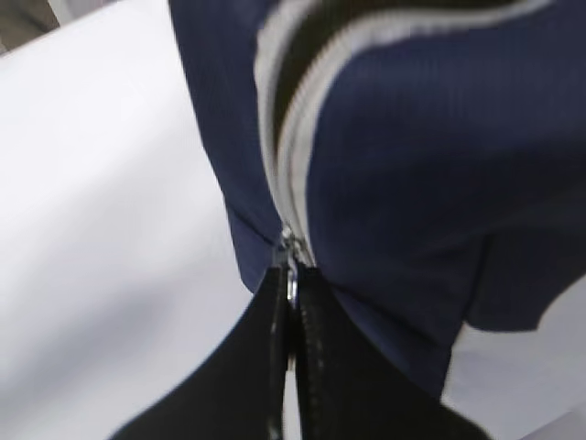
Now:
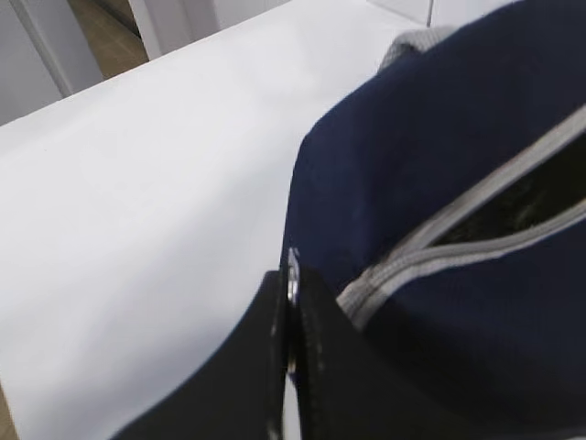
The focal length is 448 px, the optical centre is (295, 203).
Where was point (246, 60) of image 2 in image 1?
[158, 15]
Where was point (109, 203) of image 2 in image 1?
[2, 178]
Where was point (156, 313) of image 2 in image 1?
[59, 286]
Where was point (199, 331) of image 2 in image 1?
[113, 298]
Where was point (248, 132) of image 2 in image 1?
[163, 83]
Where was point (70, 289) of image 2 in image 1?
out of view
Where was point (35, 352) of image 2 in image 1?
out of view
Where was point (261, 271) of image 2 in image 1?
[186, 222]
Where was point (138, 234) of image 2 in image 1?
[37, 204]
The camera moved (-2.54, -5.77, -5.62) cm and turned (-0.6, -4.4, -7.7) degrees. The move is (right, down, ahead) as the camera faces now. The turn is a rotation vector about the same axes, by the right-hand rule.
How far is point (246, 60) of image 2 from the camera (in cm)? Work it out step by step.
Same point in image 1: (158, 15)
Lens distortion: small
With the camera's turn undone = (158, 15) rotated by (0.6, 4.4, 7.7) degrees = (220, -1)
Disparity in y = -1 - 60 = -61 px
Pixels from centre = -1 - 203 = -204 px
Depth = (focal length * move down - pixels from centre * move ahead) / disparity = (448 * (-5.77) - (-204) * (-5.62)) / (-61) = (-2584.96 - 1146.48) / (-61) = -3731.44 / (-61) = 61.2 cm
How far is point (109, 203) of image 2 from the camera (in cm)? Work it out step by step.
Same point in image 1: (2, 178)
Lens distortion: small
With the camera's turn undone = (2, 178) rotated by (0.6, 4.4, 7.7) degrees = (54, 139)
Disparity in y = 139 - 203 = -64 px
Pixels from centre = 139 - 203 = -64 px
Depth = (focal length * move down - pixels from centre * move ahead) / disparity = (448 * (-5.77) - (-64) * (-5.62)) / (-64) = (-2584.96 - 359.68) / (-64) = -2944.64 / (-64) = 46.0 cm
